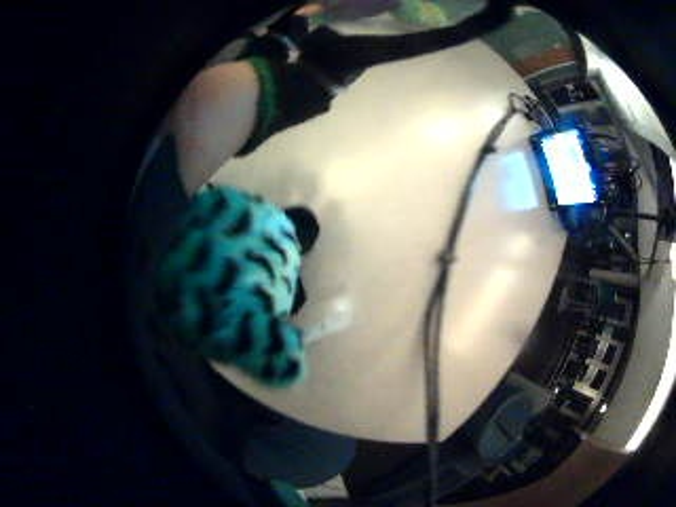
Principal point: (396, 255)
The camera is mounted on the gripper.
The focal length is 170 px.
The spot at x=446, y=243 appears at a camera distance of 14 centimeters.
